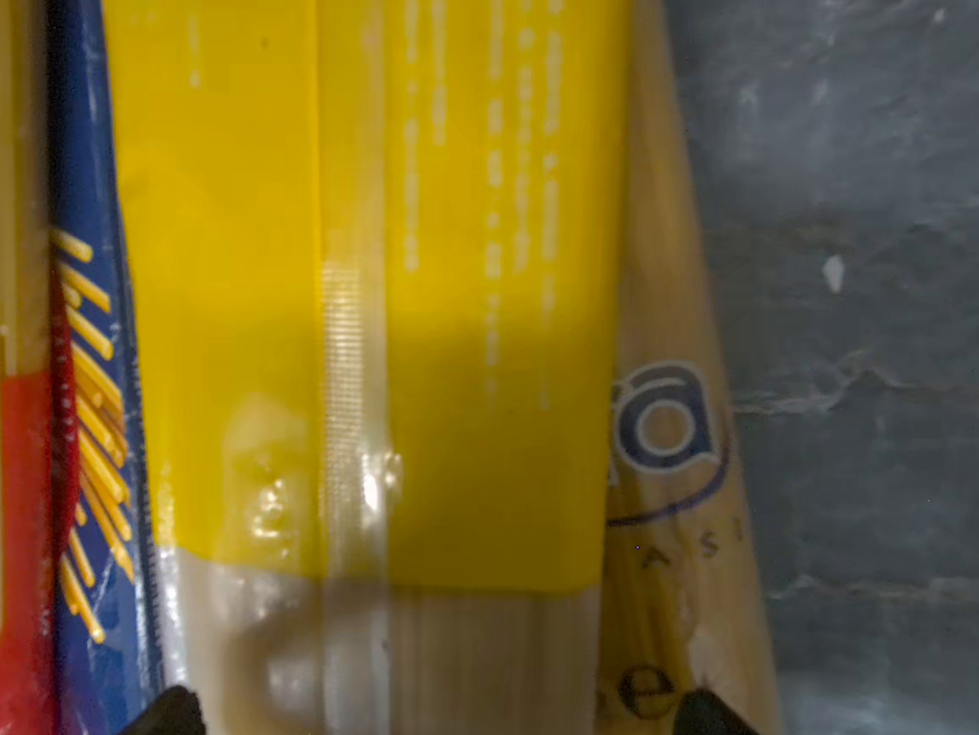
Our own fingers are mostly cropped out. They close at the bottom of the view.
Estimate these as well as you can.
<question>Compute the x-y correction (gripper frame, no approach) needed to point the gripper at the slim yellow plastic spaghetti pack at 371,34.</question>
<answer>left by 0.8cm, up by 9.2cm</answer>
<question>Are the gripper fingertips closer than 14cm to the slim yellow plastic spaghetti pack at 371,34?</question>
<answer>yep</answer>
